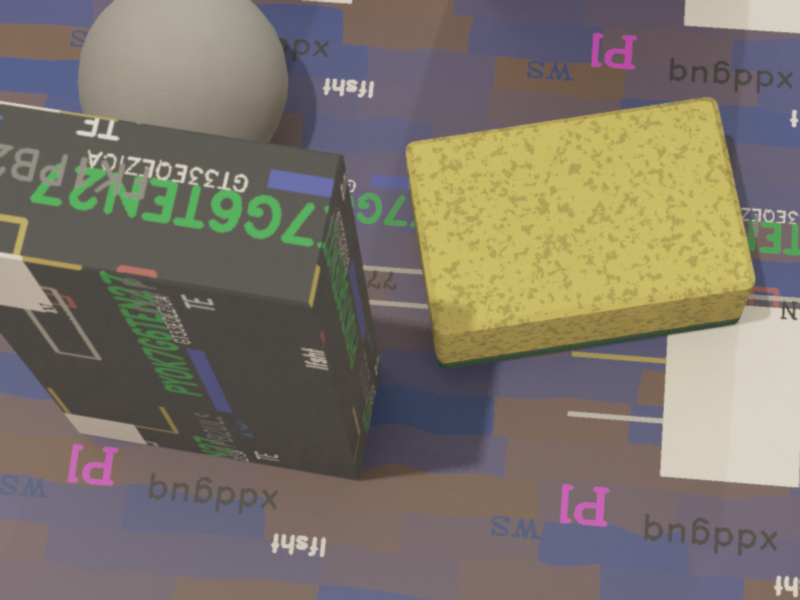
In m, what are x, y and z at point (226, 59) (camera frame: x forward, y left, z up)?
(0.599, 0.053, 0.073)

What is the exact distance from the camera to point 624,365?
0.628 m

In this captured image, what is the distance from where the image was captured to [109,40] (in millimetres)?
603

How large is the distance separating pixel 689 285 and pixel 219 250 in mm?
190

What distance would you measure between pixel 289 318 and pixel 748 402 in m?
0.213

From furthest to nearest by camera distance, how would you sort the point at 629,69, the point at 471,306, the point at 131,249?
the point at 629,69
the point at 471,306
the point at 131,249

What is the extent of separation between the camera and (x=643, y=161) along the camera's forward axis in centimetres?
60.6

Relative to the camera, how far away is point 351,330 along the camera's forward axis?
534mm

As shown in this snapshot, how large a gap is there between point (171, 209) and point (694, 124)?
212 mm

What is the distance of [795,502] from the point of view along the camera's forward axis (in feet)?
2.007

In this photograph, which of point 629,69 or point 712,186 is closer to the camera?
point 712,186

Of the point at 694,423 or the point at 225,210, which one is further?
the point at 694,423

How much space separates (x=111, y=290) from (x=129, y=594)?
0.570 feet

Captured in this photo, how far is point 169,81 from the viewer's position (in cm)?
59.5

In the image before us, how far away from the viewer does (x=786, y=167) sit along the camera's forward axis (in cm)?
64.6

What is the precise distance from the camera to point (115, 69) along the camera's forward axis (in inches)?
23.60

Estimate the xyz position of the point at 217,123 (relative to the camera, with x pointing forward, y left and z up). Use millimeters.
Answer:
(602, 56, 54)

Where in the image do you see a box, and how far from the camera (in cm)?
[187, 288], 45.3 cm
